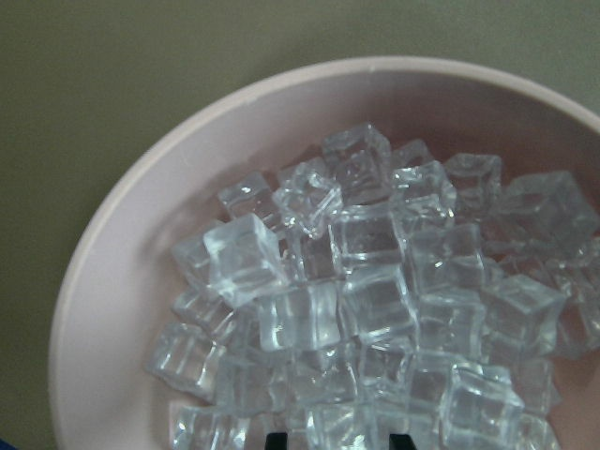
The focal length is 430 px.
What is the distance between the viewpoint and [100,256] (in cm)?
13.0

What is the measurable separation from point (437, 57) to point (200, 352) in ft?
0.56

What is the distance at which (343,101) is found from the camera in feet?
0.43

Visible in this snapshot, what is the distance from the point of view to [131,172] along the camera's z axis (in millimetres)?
118

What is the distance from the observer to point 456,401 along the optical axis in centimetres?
14.0

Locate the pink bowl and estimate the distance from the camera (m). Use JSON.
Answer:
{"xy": [113, 235], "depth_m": 0.130}

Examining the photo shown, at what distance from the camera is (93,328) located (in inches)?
5.53

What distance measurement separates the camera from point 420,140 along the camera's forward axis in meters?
0.17

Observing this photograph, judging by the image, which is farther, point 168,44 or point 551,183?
point 168,44

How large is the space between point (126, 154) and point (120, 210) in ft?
0.35

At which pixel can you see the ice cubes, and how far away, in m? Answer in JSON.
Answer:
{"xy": [375, 300], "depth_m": 0.159}

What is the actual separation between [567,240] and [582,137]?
41 mm

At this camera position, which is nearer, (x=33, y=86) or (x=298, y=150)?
(x=298, y=150)

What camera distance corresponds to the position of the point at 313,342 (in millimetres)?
158

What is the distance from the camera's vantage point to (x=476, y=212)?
156 mm

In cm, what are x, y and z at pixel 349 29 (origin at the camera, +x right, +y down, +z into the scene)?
(2.3, -9.1, 20.3)

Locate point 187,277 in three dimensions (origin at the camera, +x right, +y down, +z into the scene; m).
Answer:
(-0.047, 0.023, 0.180)

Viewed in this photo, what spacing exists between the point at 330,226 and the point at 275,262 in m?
0.02

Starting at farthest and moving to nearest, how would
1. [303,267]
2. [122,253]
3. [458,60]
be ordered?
[458,60], [303,267], [122,253]
